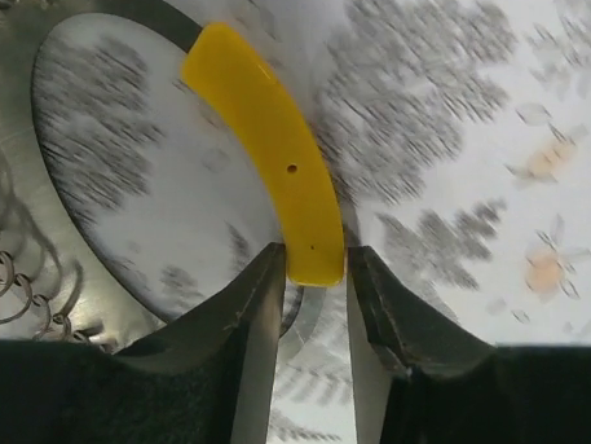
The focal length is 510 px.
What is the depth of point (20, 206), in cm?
13.3
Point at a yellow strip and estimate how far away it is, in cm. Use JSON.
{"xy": [225, 71], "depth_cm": 12.2}
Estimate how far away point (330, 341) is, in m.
0.170
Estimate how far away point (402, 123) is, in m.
0.139
